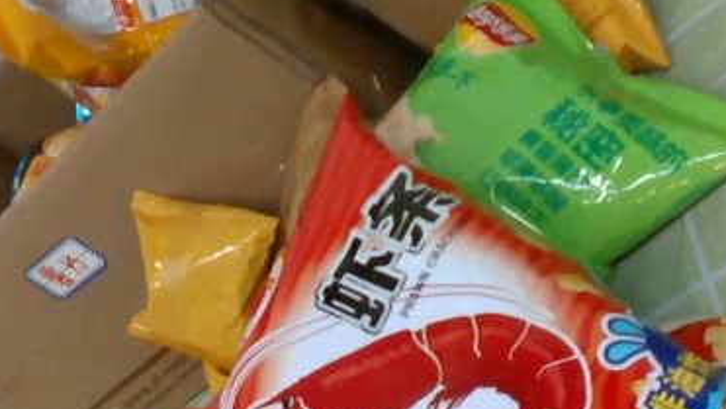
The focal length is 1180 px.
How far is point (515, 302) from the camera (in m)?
0.344
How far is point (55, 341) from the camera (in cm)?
58.7
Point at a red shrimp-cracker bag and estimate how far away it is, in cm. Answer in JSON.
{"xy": [443, 400], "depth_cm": 33.7}
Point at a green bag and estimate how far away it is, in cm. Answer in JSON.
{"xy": [586, 151], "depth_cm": 41.3}
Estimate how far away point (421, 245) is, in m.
0.364
